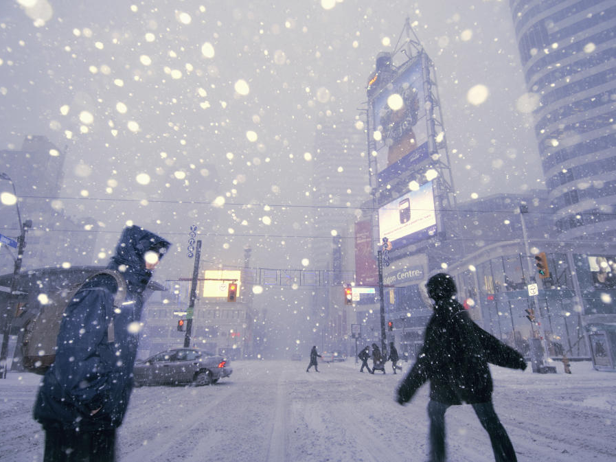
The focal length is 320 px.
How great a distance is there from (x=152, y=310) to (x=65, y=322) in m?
87.5

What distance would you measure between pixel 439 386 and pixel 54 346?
2935mm

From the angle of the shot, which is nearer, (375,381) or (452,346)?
(452,346)

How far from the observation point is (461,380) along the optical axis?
2.74 metres

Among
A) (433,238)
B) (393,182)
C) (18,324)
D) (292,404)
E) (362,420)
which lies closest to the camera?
(362,420)

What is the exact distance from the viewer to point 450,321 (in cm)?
294

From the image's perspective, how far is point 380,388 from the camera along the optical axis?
35.4 feet

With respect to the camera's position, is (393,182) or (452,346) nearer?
(452,346)

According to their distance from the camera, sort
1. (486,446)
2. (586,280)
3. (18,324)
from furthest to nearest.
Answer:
(586,280) → (18,324) → (486,446)

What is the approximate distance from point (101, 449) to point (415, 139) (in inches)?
1994

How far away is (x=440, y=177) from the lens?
43.1 meters

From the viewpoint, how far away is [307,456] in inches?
166

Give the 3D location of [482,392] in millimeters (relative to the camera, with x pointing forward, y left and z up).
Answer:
(2679, -1461, -1349)

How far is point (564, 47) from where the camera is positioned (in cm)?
5543

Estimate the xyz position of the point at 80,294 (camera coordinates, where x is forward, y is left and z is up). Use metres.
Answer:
(2.08, 1.45, -0.41)

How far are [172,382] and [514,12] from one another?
291ft

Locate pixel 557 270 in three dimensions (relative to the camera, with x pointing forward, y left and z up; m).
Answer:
(29.50, -23.08, -3.68)

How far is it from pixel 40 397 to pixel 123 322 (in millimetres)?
556

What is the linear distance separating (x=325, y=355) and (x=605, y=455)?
41.0 metres

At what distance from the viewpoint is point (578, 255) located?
78.2 ft

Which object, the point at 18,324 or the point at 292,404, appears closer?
the point at 292,404

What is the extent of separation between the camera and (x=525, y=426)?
18.5 ft

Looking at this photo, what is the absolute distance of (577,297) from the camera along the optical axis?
80.9 ft
